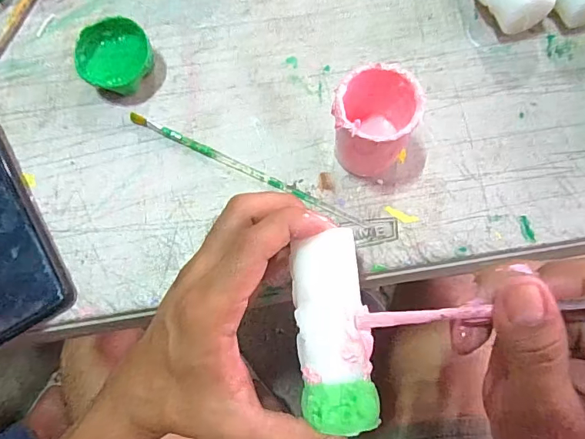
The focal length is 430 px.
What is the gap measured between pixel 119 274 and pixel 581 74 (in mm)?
364

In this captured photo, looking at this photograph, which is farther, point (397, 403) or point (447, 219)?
point (397, 403)

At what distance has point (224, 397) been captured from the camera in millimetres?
224

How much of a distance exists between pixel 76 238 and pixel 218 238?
0.134 m

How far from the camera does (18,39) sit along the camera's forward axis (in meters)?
0.354

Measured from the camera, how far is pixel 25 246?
0.292 meters

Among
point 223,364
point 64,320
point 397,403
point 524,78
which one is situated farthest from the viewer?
point 397,403

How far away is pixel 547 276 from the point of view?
0.185 m

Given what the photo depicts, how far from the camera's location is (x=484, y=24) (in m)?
0.339

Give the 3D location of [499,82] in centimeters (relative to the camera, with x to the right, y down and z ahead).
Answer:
(15.4, -10.2, 32.3)

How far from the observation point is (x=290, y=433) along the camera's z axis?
0.221 metres

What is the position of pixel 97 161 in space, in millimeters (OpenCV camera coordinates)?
(-143, -43, 319)

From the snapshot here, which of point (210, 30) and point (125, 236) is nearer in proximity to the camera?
point (125, 236)

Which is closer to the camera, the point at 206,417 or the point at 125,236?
the point at 206,417

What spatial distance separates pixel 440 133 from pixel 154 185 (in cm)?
21.0

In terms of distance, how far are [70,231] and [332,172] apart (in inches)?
7.45

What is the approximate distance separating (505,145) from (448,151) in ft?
0.133

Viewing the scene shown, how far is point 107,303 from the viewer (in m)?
0.291

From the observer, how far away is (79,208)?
0.310 metres

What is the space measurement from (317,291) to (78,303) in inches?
6.66

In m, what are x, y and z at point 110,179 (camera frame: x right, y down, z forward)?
(-0.132, -0.029, 0.314)

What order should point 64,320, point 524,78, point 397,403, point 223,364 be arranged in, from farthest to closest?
point 397,403 → point 524,78 → point 64,320 → point 223,364

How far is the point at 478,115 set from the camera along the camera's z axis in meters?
0.318
